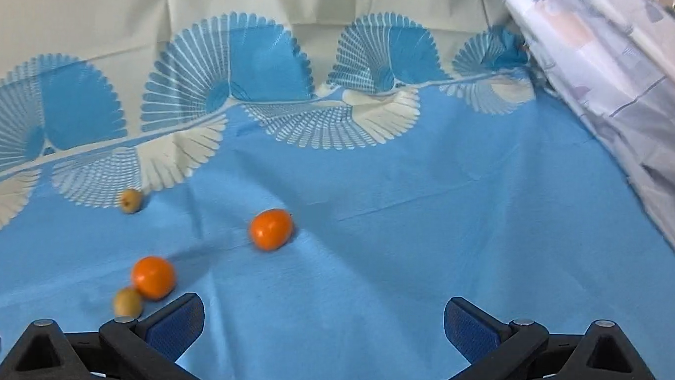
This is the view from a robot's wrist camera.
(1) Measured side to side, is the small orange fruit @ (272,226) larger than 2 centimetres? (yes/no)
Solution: Yes
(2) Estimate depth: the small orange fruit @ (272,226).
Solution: 32.1 centimetres
